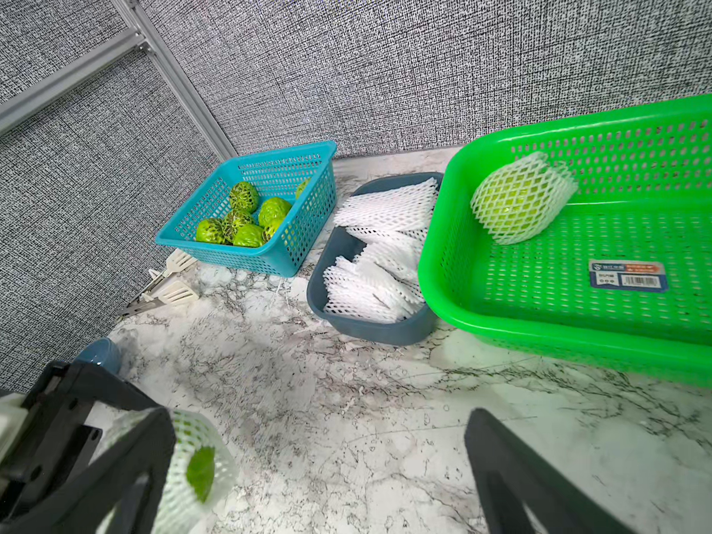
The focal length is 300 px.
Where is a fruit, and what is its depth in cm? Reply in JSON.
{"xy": [277, 206], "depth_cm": 57.9}
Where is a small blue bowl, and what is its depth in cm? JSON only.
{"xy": [102, 353], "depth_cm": 58.8}
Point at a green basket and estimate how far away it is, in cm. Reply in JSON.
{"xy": [662, 162], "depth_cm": 30.3}
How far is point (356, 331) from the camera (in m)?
0.36
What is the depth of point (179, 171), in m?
0.87
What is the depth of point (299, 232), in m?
0.51
